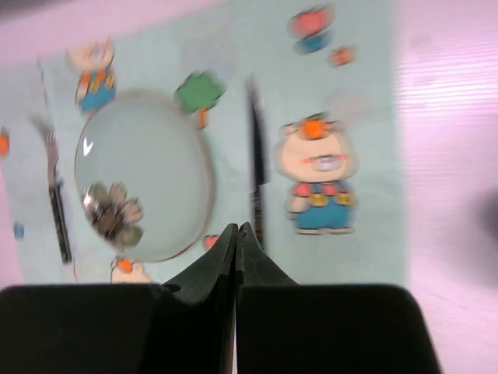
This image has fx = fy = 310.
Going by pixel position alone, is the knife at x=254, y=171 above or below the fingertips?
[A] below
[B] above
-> B
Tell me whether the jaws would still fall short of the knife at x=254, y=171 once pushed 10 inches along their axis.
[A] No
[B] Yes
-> A
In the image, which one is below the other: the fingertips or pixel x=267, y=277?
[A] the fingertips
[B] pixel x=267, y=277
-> B
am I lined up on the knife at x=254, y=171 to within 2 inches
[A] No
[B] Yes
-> A
